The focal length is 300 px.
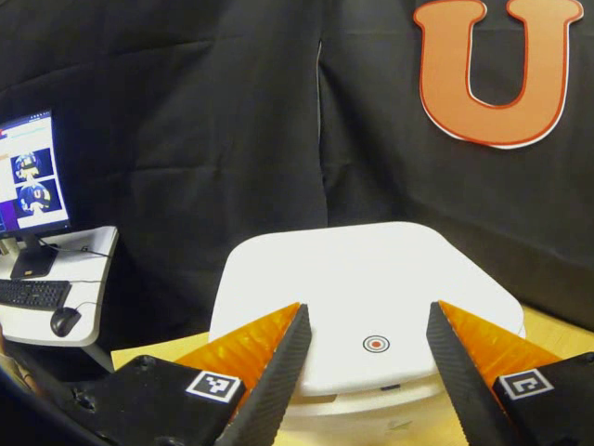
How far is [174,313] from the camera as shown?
0.967 m

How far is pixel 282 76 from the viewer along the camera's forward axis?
1.983 ft

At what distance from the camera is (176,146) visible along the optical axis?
700 millimetres

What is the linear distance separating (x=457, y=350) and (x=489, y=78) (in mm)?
453

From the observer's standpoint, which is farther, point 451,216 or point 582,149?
point 451,216

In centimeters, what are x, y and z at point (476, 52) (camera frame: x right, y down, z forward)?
(27.0, -30.8, 33.2)

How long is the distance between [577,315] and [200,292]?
3.205ft

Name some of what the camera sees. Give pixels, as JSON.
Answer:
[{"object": "monitor", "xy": [8, 177]}]

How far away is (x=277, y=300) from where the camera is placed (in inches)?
7.33

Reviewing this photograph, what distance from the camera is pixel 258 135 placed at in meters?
0.673

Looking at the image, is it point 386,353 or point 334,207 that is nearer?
point 386,353

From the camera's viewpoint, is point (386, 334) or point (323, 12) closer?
point (386, 334)

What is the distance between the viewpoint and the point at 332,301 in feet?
0.586

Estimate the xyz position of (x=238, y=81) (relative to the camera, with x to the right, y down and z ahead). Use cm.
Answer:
(-15.7, -36.1, 61.3)

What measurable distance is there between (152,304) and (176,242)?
1.131 ft

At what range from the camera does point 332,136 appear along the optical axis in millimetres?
660

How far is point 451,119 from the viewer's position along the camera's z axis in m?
0.421

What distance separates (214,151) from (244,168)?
0.090 meters
